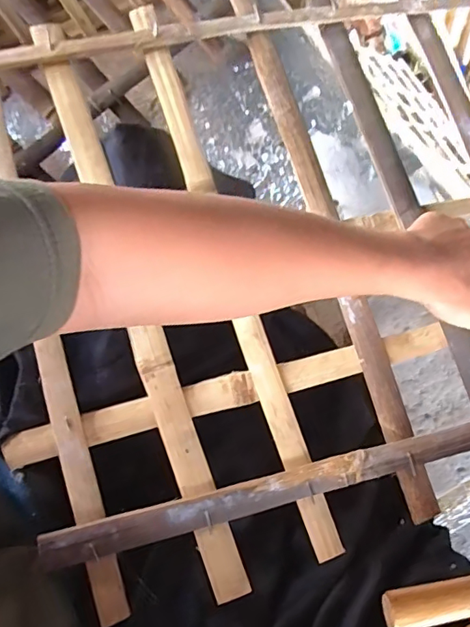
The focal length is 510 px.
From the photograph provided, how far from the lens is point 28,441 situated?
1.314 feet

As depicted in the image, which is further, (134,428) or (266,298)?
(134,428)

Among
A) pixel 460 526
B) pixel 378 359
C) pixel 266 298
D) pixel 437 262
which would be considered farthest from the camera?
pixel 460 526

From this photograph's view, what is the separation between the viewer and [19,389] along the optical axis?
410mm

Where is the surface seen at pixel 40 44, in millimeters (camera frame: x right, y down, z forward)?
(-170, -232, 503)

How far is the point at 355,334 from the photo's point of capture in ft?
1.458

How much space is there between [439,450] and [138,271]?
288 mm

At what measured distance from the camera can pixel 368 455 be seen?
40.0cm

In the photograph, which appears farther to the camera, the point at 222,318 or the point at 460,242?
the point at 460,242

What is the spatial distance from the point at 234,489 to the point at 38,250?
233 millimetres

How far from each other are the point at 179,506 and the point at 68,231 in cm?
22.4

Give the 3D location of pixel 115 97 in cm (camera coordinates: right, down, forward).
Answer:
(-15.2, -27.3, 72.2)

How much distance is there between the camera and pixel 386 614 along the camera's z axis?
304 millimetres

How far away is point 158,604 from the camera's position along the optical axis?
38.4 centimetres

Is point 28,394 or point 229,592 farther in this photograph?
point 28,394

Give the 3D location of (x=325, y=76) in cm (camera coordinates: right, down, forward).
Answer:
(13.5, -33.6, 79.0)

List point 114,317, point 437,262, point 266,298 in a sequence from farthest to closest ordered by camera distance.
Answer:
point 437,262 → point 266,298 → point 114,317

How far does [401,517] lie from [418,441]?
71mm

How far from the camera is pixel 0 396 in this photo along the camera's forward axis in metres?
0.417

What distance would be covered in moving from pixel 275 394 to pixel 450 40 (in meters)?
1.533

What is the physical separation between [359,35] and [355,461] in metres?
1.638

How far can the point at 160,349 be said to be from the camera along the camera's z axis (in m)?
0.422

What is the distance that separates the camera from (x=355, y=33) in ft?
5.623
